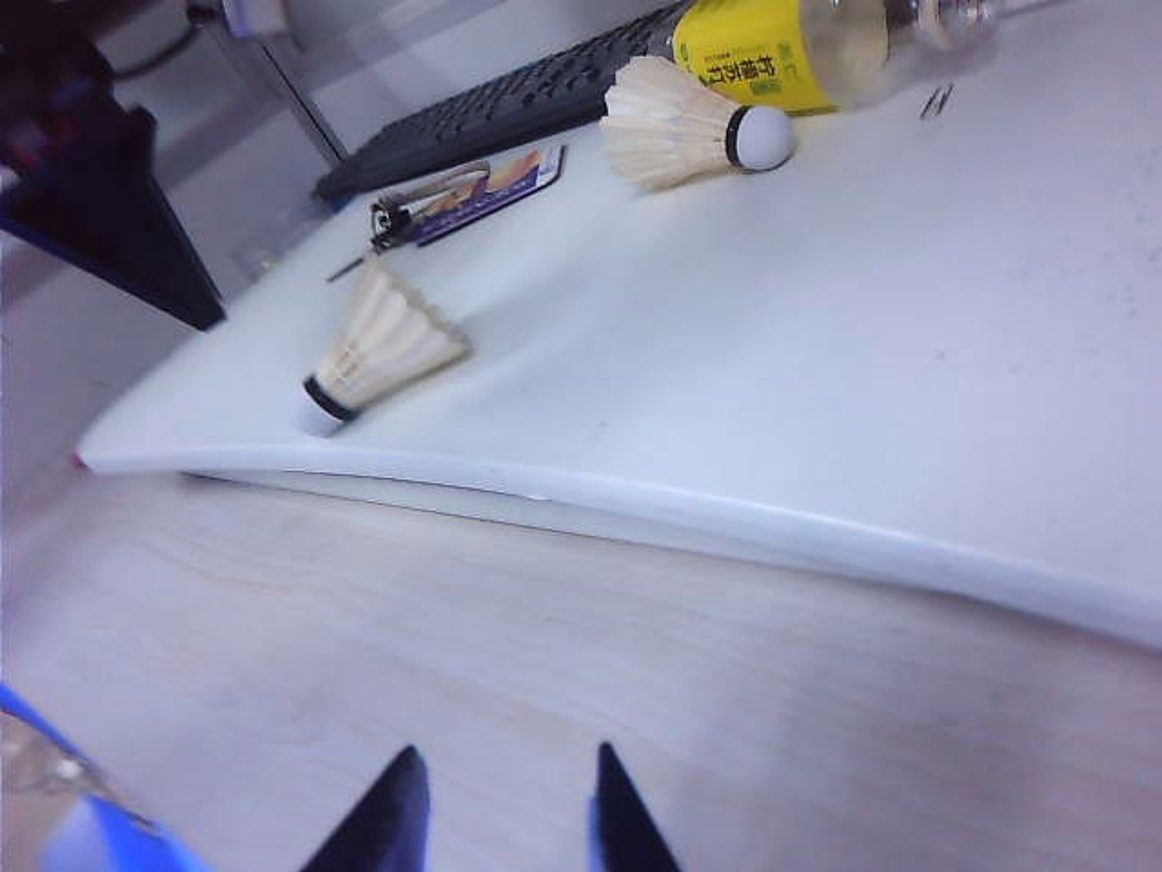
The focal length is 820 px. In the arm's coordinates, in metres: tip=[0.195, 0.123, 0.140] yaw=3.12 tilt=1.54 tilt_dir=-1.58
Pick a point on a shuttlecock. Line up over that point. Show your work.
Shuttlecock: pixel (672, 131)
Where the gripper would land: below the picture
Error right in the picture ≈ 0.030 m
Error up in the picture ≈ 0.340 m
Picture right, in the arm's axes = (cos(yaw), sin(yaw)) = (cos(3.12), sin(3.12)) = (-1.000, 0.022)
Picture up, in the arm's axes = (-sin(yaw), cos(yaw)) = (-0.022, -1.000)
Move = error right × picture right + error up × picture up = 0.030 × (-1.000, 0.022) + 0.340 × (-0.022, -1.000) = (-0.037, -0.339) m
Target = tip + move = (0.195, 0.123) + (-0.037, -0.339) = (0.158, -0.216) m
Length of the move = √((-0.037)² + (-0.339)²) = 0.341 m
Lined up before moving (within 0.02 m)? 0.341 ≥ 0.02, so no
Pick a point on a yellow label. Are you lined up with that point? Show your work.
Yellow label: pixel (745, 46)
Where the gripper would land: below the picture
Error right in the picture ≈ 0.074 m
Error up in the picture ≈ 0.366 m
Picture right, in the arm's axes = (cos(yaw), sin(yaw)) = (cos(3.12), sin(3.12)) = (-1.000, 0.022)
Picture up, in the arm's axes = (-sin(yaw), cos(yaw)) = (-0.022, -1.000)
Move = error right × picture right + error up × picture up = 0.074 × (-1.000, 0.022) + 0.366 × (-0.022, -1.000) = (-0.082, -0.364) m
Target = tip + move = (0.195, 0.123) + (-0.082, -0.364) = (0.113, -0.241) m
Length of the move = √((-0.082)² + (-0.364)²) = 0.373 m
Lined up (within 0.02 m)? 0.373 ≥ 0.02, so no
